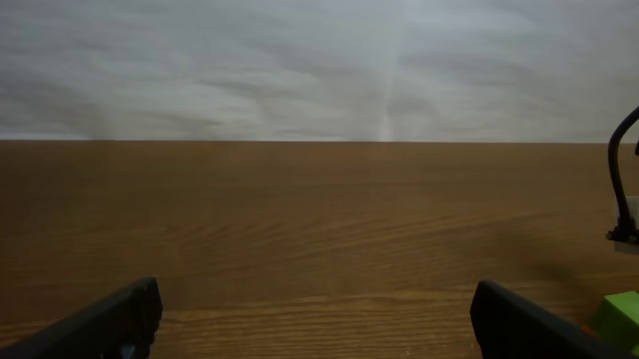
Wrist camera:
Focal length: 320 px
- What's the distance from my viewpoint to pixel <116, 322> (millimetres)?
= 77
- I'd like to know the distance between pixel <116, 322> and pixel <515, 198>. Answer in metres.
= 0.560
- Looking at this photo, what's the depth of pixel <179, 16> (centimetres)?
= 51.1
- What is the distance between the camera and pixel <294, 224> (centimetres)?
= 40.8
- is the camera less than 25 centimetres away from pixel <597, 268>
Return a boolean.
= false
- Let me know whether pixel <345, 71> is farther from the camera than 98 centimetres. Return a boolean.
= false
